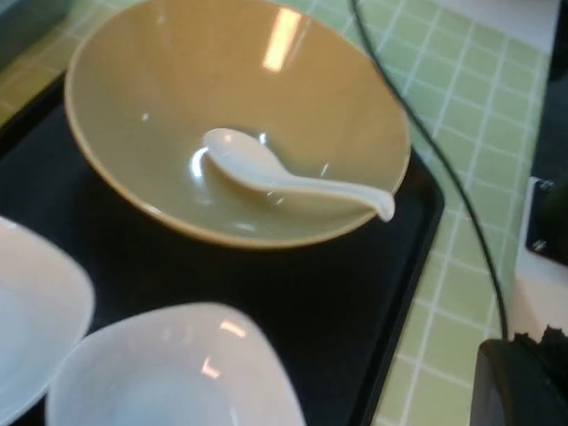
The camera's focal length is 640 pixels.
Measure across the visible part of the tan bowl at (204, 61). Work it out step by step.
Real size ≈ 21.6 cm
Edge pixels: (70, 63), (401, 177)
Size in the image = sqrt((401 - 70)^2 + (177 - 63)^2) = 350 px
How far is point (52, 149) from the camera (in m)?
0.46
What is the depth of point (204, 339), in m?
0.37
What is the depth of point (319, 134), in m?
0.48
